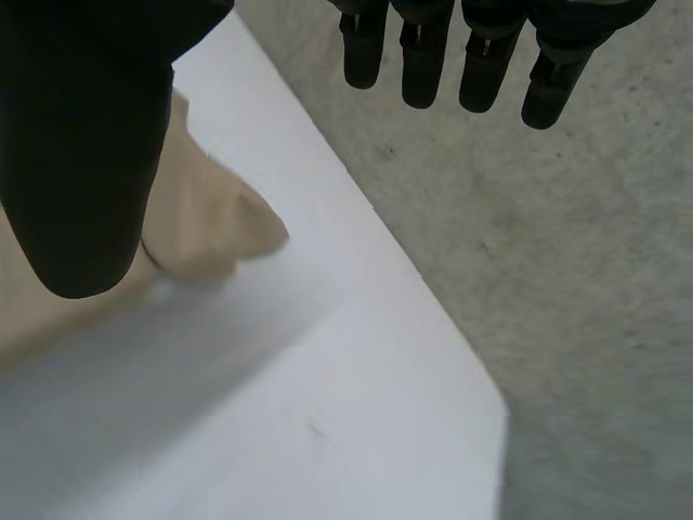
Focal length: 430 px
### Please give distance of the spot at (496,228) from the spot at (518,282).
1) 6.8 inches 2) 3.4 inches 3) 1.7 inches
2) 3.4 inches

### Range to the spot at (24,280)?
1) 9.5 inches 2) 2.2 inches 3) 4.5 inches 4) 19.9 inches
1) 9.5 inches

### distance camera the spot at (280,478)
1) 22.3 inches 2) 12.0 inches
2) 12.0 inches

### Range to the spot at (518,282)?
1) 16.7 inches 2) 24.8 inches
2) 24.8 inches

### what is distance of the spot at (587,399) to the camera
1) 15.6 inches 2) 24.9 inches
2) 24.9 inches

